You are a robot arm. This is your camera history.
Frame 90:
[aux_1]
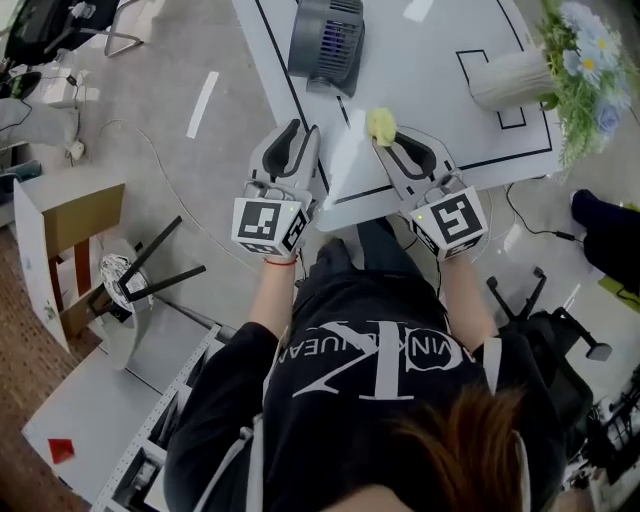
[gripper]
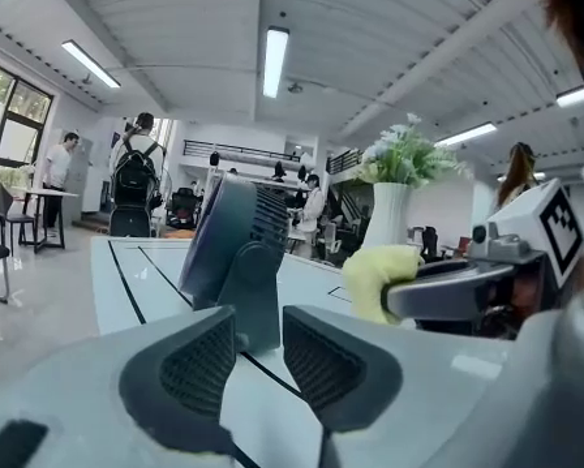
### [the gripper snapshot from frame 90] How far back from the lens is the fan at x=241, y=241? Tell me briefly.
In camera coordinates, the fan at x=241, y=241 has a depth of 16.4 cm.

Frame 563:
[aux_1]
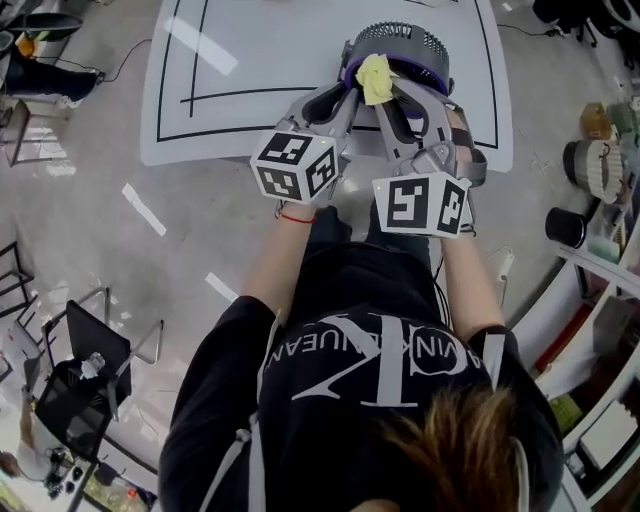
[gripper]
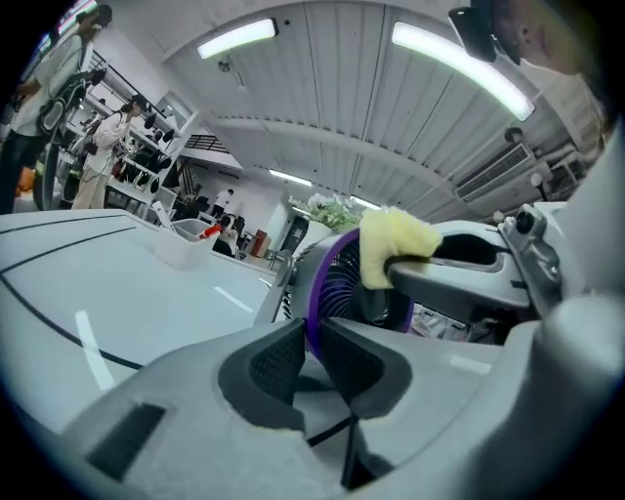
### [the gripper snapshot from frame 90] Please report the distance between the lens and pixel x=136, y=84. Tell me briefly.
Pixel x=136, y=84 lies at roughly 200.7 cm from the camera.

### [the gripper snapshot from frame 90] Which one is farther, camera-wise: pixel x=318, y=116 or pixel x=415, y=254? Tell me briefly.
From the camera's viewpoint, the farther of pixel x=318, y=116 and pixel x=415, y=254 is pixel x=318, y=116.

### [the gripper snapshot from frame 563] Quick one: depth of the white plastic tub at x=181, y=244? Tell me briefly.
From the lens, the white plastic tub at x=181, y=244 is about 22.1 cm away.

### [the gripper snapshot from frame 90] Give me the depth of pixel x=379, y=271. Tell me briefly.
The camera sees pixel x=379, y=271 at a depth of 15.0 cm.

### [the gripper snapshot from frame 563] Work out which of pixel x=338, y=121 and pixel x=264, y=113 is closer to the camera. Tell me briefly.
Comparing pixel x=338, y=121 and pixel x=264, y=113, the smaller distance from the camera belongs to pixel x=338, y=121.

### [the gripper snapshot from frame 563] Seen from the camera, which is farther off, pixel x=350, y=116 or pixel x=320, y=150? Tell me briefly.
Between pixel x=350, y=116 and pixel x=320, y=150, the more distant from the lens is pixel x=320, y=150.

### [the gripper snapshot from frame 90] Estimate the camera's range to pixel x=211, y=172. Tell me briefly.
Looking through the camera, pixel x=211, y=172 is about 311.8 cm away.

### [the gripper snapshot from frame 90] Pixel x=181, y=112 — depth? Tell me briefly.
Relative to the camera, pixel x=181, y=112 sits at a depth of 322.2 cm.

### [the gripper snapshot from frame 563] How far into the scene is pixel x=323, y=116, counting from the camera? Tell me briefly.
Pixel x=323, y=116 sits 184.8 cm from the camera.

